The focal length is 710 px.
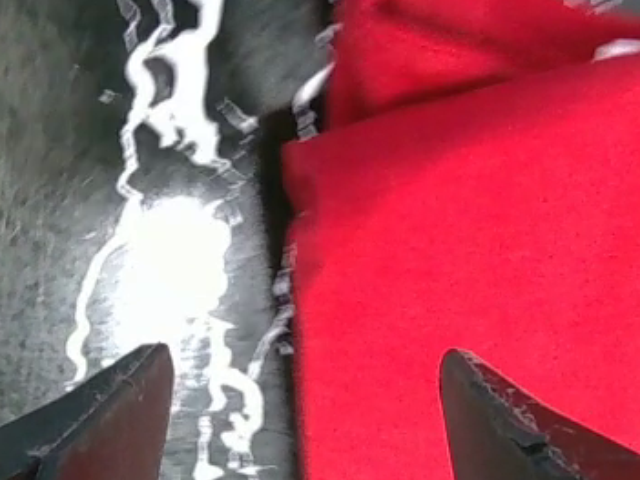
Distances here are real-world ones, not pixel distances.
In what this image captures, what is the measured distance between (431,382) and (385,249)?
0.167 ft

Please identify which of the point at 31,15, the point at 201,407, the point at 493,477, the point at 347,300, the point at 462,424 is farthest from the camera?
the point at 201,407

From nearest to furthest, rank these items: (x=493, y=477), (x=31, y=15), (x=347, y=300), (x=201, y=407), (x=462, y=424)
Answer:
1. (x=493, y=477)
2. (x=462, y=424)
3. (x=31, y=15)
4. (x=347, y=300)
5. (x=201, y=407)

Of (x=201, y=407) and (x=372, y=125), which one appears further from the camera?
(x=201, y=407)

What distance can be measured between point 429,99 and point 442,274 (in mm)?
49

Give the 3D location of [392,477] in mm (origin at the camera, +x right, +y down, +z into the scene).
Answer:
(24, 78, 231)

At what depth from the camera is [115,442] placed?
0.107 m

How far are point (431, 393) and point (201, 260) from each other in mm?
82

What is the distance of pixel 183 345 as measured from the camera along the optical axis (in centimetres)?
22.0

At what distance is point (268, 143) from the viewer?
0.669 feet

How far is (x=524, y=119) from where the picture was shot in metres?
0.191

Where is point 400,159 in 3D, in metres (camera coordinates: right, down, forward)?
(0.021, -0.021, 0.188)

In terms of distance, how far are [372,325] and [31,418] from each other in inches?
4.73

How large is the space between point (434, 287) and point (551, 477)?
0.120 meters

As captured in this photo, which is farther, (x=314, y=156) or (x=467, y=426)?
(x=314, y=156)

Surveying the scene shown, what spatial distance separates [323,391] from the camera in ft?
0.694

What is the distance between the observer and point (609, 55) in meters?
0.214

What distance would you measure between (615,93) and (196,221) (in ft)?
0.398

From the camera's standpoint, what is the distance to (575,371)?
0.231m

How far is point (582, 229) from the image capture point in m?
0.209

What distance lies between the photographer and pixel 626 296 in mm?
223

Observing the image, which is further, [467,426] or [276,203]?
[276,203]

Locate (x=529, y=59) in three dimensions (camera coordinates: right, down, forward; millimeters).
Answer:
(60, -52, 206)
